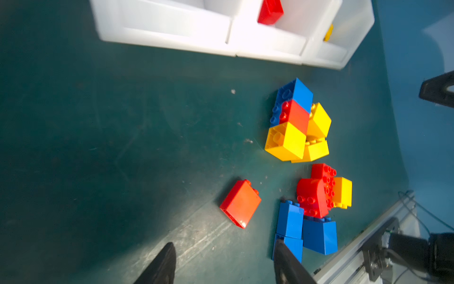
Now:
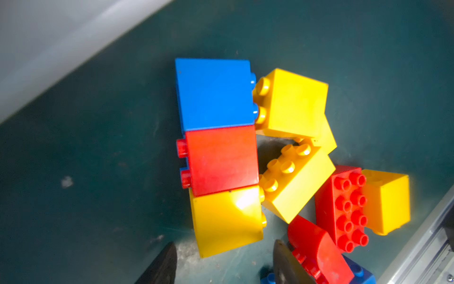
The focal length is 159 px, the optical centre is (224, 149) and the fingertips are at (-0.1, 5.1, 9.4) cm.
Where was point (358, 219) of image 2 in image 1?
[330, 192]
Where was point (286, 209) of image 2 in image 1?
[311, 154]
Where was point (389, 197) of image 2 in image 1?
[344, 185]
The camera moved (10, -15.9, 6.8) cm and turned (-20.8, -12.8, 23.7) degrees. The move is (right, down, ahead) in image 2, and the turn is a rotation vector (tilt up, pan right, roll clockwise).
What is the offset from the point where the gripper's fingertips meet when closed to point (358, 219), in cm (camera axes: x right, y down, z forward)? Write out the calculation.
Match in image 1: (330, 192)
Lens distortion: small
Corrected for the turn = (330, 192) rotated by (20.8, 12.8, -23.7) degrees = (392, 72)
Parallax in y = 72 − 219 = -147 px
Pixels from centre = 72 − 149 = -77 px
Depth = (focal length × move down − pixels from centre × move ahead) ÷ parallax = (159 × (-15.9) − (-77) × 6.8) ÷ (-147) = (-2528.1 − (-523.6)) ÷ (-147) = -2004.5 ÷ (-147) = 13.6 cm
Right of the camera ≈ 11.5 cm
Down from the camera ≈ 5.6 cm
From the fingertips = (right, down, depth) − fingertips = (11.5, 5.6, 13.6) − (-0.1, 5.1, 9.4) = (11.6, 0.5, 4.2) cm
Would the fingertips close on that exact spot? no
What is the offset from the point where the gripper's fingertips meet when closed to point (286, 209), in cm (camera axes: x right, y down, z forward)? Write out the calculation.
Match in image 1: (311, 154)
Lens distortion: small
Corrected for the turn = (311, 154) rotated by (20.8, 12.8, -23.7) degrees = (357, 34)
Parallax in y = 34 − 209 = -175 px
Pixels from centre = 34 − 149 = -115 px
Depth = (focal length × move down − pixels from centre × move ahead) ÷ parallax = (159 × (-15.9) − (-115) × 6.8) ÷ (-175) = (-2528.1 − (-782)) ÷ (-175) = -1746.1 ÷ (-175) = 10.0 cm
Right of the camera ≈ 3.9 cm
Down from the camera ≈ 3.5 cm
From the fingertips = (right, down, depth) − fingertips = (3.9, 3.5, 10.0) − (-0.1, 5.1, 9.4) = (4.0, -1.6, 0.6) cm
Would the fingertips close on that exact spot? maybe
